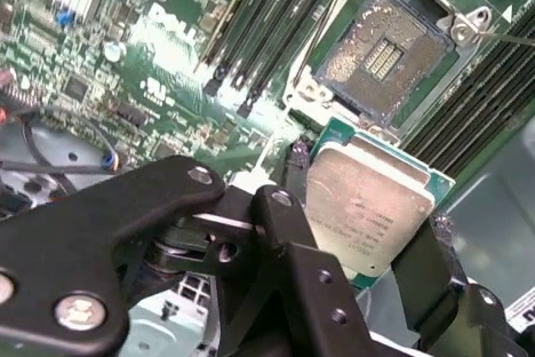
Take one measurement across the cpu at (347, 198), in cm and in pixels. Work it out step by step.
Physical size ≈ 4.2 cm
Edges: (306, 174), (412, 237)
Size in the image = sqrt((412 - 306)^2 + (237 - 174)^2) = 123 px
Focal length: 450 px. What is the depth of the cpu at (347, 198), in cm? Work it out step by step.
Depth = focal length * physical size / size in the image = 450 * 4.2 / 123 = 15.4 cm
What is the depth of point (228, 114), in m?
0.263
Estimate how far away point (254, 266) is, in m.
0.112
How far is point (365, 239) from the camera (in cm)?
15.5
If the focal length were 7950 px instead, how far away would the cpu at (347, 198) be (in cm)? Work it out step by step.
Depth = focal length * physical size / size in the image = 7950 * 4.2 / 123 = 271.5 cm
